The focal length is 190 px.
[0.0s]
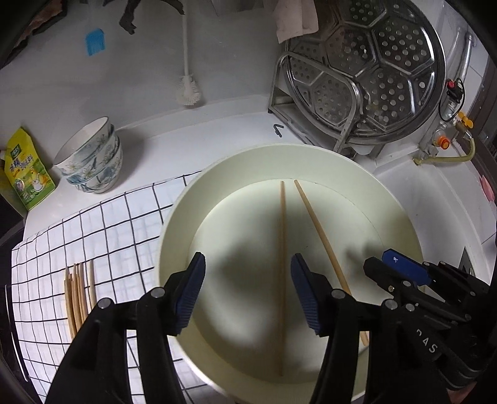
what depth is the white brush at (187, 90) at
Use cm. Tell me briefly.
About 30 cm from the camera.
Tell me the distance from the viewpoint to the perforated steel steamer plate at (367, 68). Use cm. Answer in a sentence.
The depth is 18 cm.
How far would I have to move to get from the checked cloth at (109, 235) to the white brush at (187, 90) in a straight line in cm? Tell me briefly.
About 29 cm.
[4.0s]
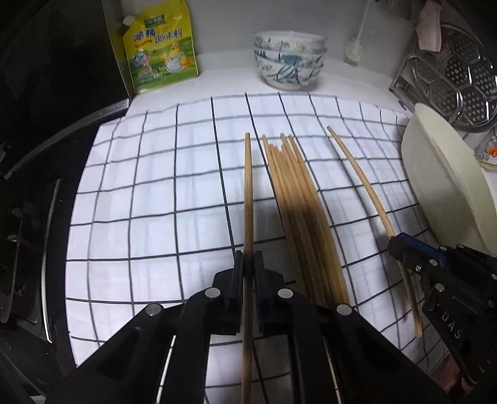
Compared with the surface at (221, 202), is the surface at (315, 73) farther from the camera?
yes
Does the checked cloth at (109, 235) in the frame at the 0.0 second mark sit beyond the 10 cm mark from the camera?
yes
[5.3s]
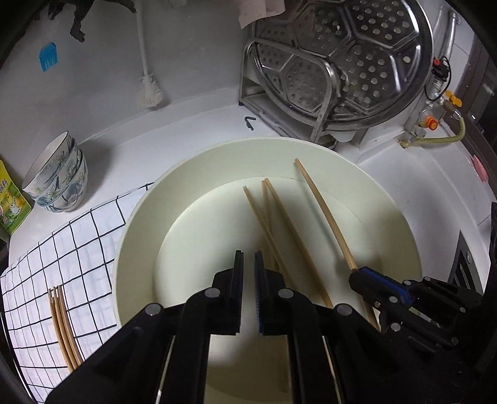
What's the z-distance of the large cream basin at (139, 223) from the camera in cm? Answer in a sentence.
I'd say 15 cm.
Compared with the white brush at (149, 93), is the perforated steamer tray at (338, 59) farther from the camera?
no
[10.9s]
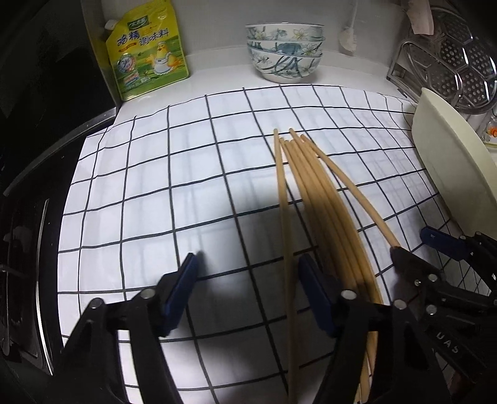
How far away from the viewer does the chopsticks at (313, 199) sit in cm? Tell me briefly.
Maybe 15 cm.
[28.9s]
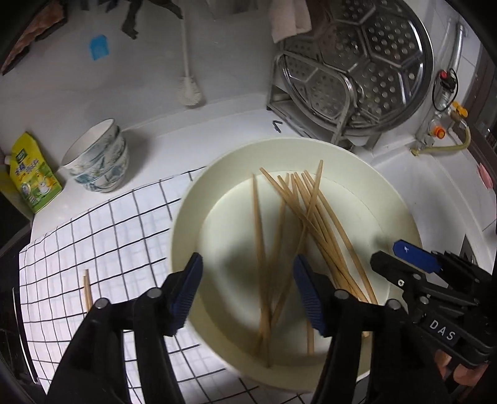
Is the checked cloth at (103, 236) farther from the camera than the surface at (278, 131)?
no
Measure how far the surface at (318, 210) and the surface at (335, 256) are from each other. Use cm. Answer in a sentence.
I'd say 7 cm.
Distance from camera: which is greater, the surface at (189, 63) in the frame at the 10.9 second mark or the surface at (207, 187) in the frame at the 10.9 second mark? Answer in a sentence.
The more distant is the surface at (189, 63) in the frame at the 10.9 second mark.
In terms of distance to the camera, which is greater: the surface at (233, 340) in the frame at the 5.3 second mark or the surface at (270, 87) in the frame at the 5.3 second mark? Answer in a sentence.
It would be the surface at (270, 87) in the frame at the 5.3 second mark.
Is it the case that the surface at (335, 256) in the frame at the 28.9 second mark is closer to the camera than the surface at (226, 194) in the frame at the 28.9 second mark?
yes
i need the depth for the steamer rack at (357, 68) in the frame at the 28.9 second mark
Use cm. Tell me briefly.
Depth: 20 cm.
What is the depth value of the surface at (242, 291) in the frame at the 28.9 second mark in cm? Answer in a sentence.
It's about 19 cm away.
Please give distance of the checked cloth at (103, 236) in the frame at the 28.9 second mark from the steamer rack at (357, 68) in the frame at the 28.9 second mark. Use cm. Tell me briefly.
roughly 47 cm
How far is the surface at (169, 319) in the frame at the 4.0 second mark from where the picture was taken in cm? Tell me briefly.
7 cm or so.
